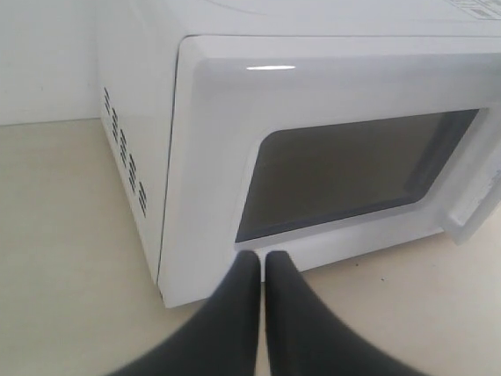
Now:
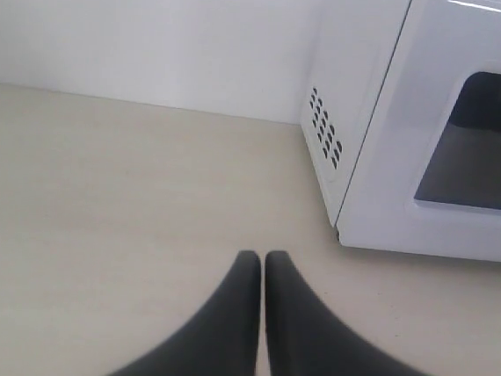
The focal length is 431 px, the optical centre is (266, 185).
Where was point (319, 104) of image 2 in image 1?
[114, 117]
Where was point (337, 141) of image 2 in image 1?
[140, 183]
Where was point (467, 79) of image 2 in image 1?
[262, 142]
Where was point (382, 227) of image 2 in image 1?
[208, 279]
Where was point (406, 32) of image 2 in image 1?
[178, 102]
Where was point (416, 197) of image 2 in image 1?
[237, 240]
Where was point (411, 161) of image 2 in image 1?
[221, 221]
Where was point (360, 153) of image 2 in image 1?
[164, 217]
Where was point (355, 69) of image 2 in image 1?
[138, 102]
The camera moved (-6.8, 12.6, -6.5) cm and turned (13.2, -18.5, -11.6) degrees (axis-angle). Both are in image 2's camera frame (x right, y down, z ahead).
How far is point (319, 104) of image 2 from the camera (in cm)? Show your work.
In image 1: (114, 117)
Lens distortion: small
Without the rotation = (114, 117) rotated by (-13.2, 18.5, 11.6) degrees = (265, 204)
Parallax in y = 204 - 104 = 100 px
Pixels from centre = 204 - 185 = 19 px
Depth = (focal length * move down - pixels from centre * move ahead) / parallax = (431 * 12.6 - 19 * (-6.5)) / 100 = (5430.6 - (-123.5)) / 100 = 5554.1 / 100 = 55.5 cm
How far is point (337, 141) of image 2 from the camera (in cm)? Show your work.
In image 1: (140, 183)
Lens distortion: small
Without the rotation = (140, 183) rotated by (-13.2, 18.5, 11.6) degrees = (274, 271)
Parallax in y = 271 - 141 = 130 px
Pixels from centre = 271 - 185 = 86 px
Depth = (focal length * move down - pixels from centre * move ahead) / parallax = (431 * 12.6 - 86 * (-6.5)) / 130 = (5430.6 - (-559)) / 130 = 5989.6 / 130 = 46.1 cm
